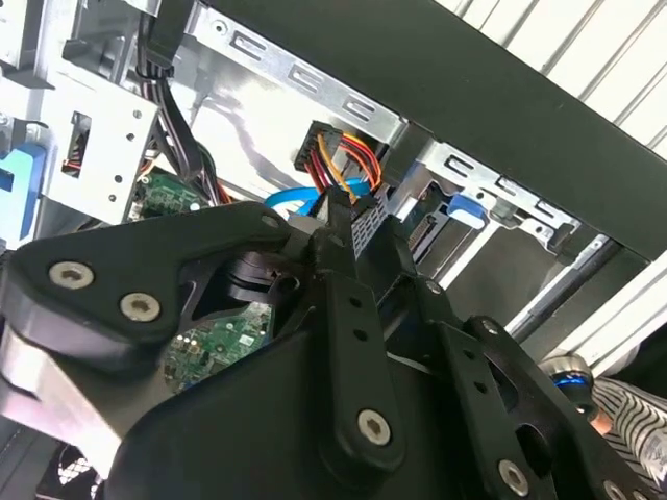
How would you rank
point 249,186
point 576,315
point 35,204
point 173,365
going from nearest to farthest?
point 35,204, point 576,315, point 249,186, point 173,365

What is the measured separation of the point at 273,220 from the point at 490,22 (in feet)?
0.875

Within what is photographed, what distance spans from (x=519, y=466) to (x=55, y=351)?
77 mm

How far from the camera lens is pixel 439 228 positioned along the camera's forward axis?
0.649 ft

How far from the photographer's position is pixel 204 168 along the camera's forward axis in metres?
0.261

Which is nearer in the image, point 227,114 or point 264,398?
point 264,398

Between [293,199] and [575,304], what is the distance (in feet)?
0.487

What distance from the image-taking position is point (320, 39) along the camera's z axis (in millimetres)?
137

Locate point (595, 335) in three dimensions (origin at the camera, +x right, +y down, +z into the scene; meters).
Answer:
(0.289, 0.096, 0.448)

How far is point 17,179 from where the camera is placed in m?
0.163

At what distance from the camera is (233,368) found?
7.1 centimetres

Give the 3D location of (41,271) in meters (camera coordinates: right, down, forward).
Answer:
(-0.046, 0.004, 0.065)

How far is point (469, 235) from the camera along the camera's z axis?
0.200m

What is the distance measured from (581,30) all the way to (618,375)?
26.16 inches

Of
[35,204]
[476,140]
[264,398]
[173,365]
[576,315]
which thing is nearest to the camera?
[264,398]

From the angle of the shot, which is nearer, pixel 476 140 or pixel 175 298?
pixel 175 298

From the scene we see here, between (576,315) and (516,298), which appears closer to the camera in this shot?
(576,315)

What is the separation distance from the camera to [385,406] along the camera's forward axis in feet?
0.221

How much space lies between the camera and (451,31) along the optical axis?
13.6 cm

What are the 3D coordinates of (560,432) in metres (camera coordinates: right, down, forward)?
(0.050, 0.040, 0.089)

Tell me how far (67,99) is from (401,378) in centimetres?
15.8

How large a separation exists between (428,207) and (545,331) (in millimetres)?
87

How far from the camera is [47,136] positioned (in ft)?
0.535
